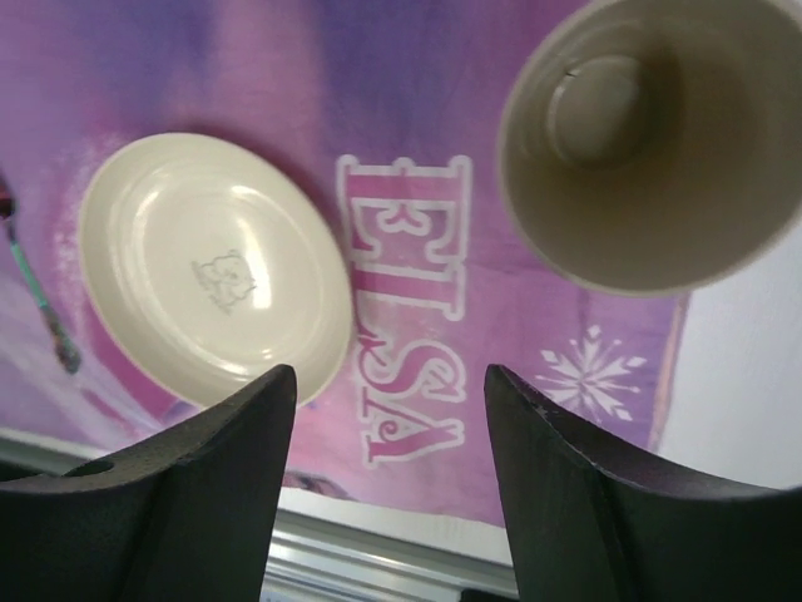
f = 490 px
If the camera image were accidentally flipped horizontally twice, which side of the gripper would the beige cup be on, right or left?
A. left
B. right
B

Do you agree or disagree: the gripper isn't to the left of the beige cup in the wrist camera image.
A. agree
B. disagree
B

